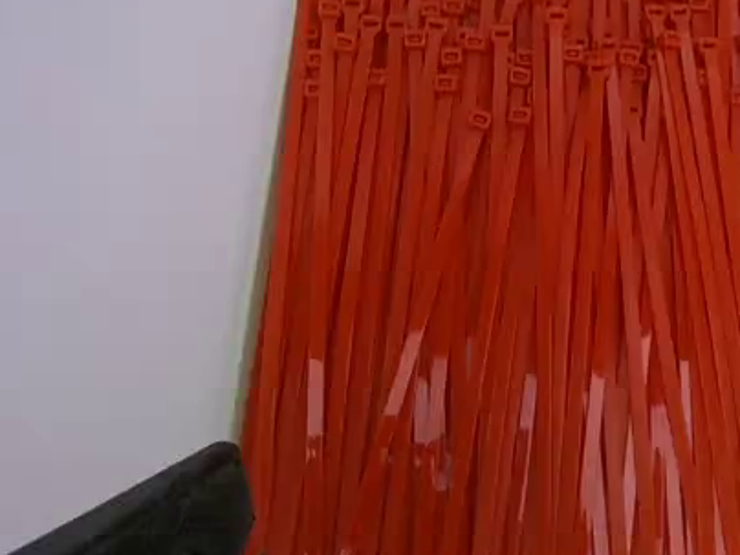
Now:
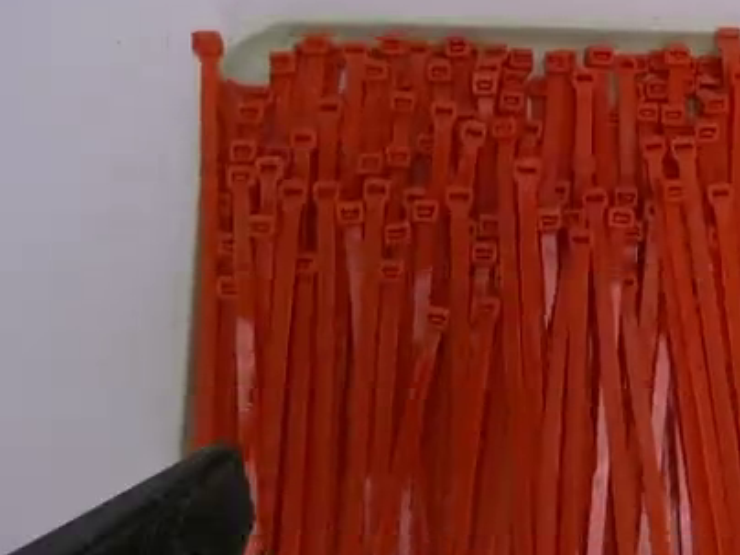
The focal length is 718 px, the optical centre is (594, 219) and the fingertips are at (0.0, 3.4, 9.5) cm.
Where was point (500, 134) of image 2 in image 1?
out of view
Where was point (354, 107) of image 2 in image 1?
out of view
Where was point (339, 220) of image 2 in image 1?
[406, 44]
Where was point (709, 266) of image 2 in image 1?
[701, 100]
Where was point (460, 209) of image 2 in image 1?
[502, 43]
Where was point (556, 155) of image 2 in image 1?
[577, 19]
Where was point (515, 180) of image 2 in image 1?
[547, 23]
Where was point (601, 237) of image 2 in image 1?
[614, 70]
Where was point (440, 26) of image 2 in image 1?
out of view
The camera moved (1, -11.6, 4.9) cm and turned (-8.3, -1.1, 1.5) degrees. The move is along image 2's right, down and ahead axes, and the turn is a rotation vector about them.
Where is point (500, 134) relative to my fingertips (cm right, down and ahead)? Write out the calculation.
In image 1: out of view, so can't triangulate
Depth ~ 25.6 cm
Right of the camera = (x - centre x) * depth / focal length = (500 - 594) * 25.6 / 718 = -3.4 cm
Down from the camera = (y - centre y) * depth / focal length = (134 - 219) * 25.6 / 718 = -3.0 cm
From the fingertips = (right, down, depth) - fingertips = (-3.4, -3.0, 25.6) - (0.0, 3.4, 9.5) = (-3.4, -6.4, 16.1) cm
Between the fingers? no
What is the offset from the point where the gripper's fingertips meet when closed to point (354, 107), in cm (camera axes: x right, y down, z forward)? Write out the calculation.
In image 1: out of view, so can't triangulate
Depth ~ 25.6 cm
Right of the camera = (x - centre x) * depth / focal length = (354 - 594) * 25.6 / 718 = -8.6 cm
Down from the camera = (y - centre y) * depth / focal length = (107 - 219) * 25.6 / 718 = -4.0 cm
From the fingertips = (right, down, depth) - fingertips = (-8.6, -4.0, 25.6) - (0.0, 3.4, 9.5) = (-8.6, -7.4, 16.1) cm
Between the fingers? no
